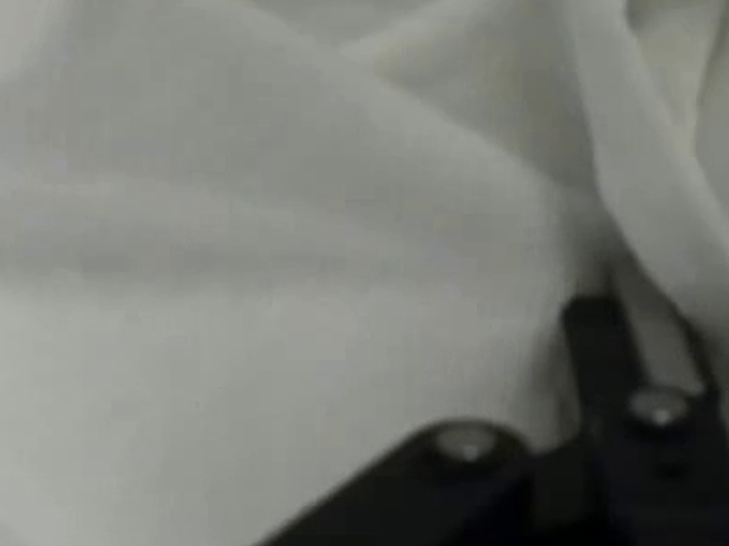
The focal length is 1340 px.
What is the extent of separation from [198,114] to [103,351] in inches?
1.34

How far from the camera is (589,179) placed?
169 mm

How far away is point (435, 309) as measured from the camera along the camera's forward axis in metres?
0.176

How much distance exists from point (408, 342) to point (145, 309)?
0.034 meters

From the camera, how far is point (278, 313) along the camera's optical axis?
177 millimetres

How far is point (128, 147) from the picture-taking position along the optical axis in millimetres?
172

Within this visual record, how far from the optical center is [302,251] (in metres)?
0.175

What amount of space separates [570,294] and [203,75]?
5.4 centimetres

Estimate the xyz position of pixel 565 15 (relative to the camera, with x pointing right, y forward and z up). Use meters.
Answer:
(0.025, 0.161, 0.031)

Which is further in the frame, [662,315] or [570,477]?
[662,315]

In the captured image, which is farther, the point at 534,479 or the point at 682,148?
the point at 682,148

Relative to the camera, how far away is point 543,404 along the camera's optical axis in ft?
0.577

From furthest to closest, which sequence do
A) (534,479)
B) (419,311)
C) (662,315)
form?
(419,311) > (662,315) > (534,479)

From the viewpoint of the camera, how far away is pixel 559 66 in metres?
0.164

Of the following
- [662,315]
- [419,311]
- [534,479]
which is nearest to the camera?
[534,479]

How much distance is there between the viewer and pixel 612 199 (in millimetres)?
166

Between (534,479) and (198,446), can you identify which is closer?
(534,479)

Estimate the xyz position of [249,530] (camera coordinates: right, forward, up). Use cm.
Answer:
(-1.5, 18.2, -3.4)

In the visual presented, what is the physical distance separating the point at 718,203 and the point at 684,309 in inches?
0.55

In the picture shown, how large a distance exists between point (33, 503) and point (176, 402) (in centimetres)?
2.3

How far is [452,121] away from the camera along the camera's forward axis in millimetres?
168

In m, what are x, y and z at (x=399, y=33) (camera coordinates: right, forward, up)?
(0.004, 0.164, 0.030)

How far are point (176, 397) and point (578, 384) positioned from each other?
0.197 ft
